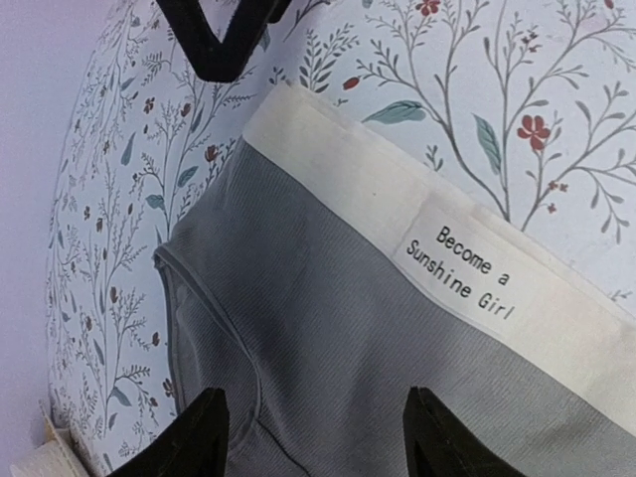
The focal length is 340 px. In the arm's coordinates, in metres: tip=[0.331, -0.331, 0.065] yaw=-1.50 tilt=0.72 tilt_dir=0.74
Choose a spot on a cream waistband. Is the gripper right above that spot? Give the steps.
Cream waistband: at (467, 258)
Spot straight below the gripper: (381, 358)
Error right in the image ≈ 0.039 m
Error up in the image ≈ 0.045 m
Image right, in the arm's axes = (cos(yaw), sin(yaw)) = (cos(-1.50), sin(-1.50)) = (0.071, -0.997)
Image up, in the arm's axes = (-sin(yaw), cos(yaw)) = (0.997, 0.071)
Move = error right × image right + error up × image up = 0.039 × (0.071, -0.997) + 0.045 × (0.997, 0.071) = (0.048, -0.036) m
Target = tip + move = (0.331, -0.331) + (0.048, -0.036) = (0.379, -0.367) m
Length of the move = √(0.048² + (-0.036)²) = 0.060 m
Lined up (within 0.02 m)? 0.060 ≥ 0.02, so no
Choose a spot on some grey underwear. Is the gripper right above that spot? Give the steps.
Grey underwear: at (292, 317)
Spot straight below the gripper: (381, 358)
Error right in the image ≈ -0.048 m
Error up in the image ≈ 0.016 m
Image right, in the arm's axes = (cos(yaw), sin(yaw)) = (cos(-1.50), sin(-1.50)) = (0.071, -0.997)
Image up, in the arm's axes = (-sin(yaw), cos(yaw)) = (0.997, 0.071)
Move = error right × image right + error up × image up = -0.048 × (0.071, -0.997) + 0.016 × (0.997, 0.071) = (0.013, 0.049) m
Target = tip + move = (0.331, -0.331) + (0.013, 0.049) = (0.344, -0.282) m
Length of the move = √(0.013² + 0.049²) = 0.051 m
Lined up (within 0.02 m)? 0.051 ≥ 0.02, so no
